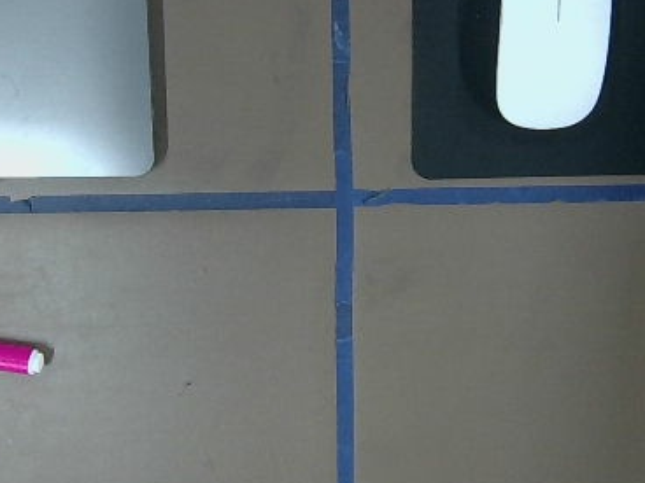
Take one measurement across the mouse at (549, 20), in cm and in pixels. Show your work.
Actual size ≈ 5.8 cm
Edge pixels: (500, 18), (610, 24)
Apparent size = sqrt((610 - 500)^2 + (24 - 18)^2) = 110 px
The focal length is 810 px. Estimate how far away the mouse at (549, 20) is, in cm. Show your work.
Depth = focal length * actual size / apparent size = 810 * 5.8 / 110 = 42.7 cm
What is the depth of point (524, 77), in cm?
43.3
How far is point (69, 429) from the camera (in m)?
0.49
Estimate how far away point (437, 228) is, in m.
0.47
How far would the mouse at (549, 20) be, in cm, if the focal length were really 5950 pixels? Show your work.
Depth = focal length * actual size / apparent size = 5950 * 5.8 / 110 = 313.7 cm
